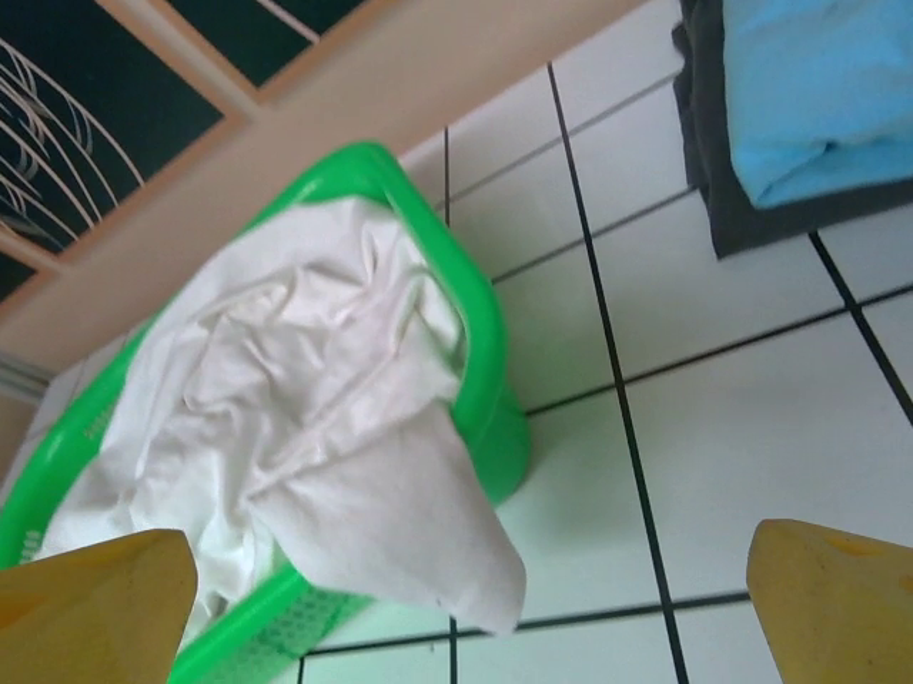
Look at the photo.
Checking the basket located at x=238, y=637 against the white cloth located at x=280, y=416, the one nearer my gripper is the basket.
